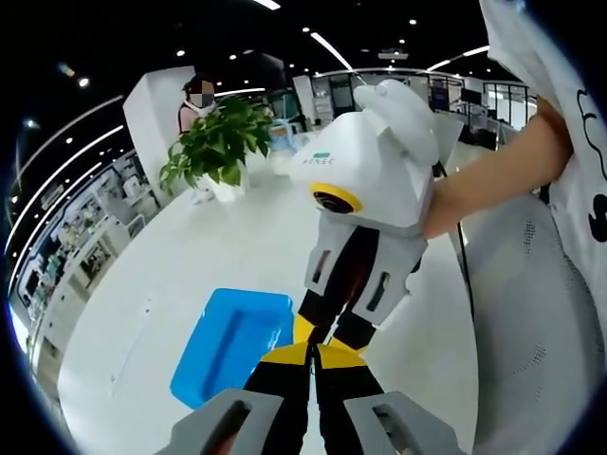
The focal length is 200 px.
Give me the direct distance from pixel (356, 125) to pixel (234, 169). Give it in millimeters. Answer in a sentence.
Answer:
Pixel (234, 169) lies at a distance from pixel (356, 125) of about 524 mm.
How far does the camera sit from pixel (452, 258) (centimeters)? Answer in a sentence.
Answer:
The distance from the camera to pixel (452, 258) is 28.2 cm.
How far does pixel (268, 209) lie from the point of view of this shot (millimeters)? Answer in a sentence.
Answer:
Seen from the camera, pixel (268, 209) lies at a depth of 522 mm.
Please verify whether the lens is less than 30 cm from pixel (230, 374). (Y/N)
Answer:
Y
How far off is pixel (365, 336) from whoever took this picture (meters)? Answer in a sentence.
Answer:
Pixel (365, 336) sits 0.122 m from the camera.
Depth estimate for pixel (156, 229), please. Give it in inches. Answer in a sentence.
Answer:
Pixel (156, 229) appears at a camera distance of 25.5 in.
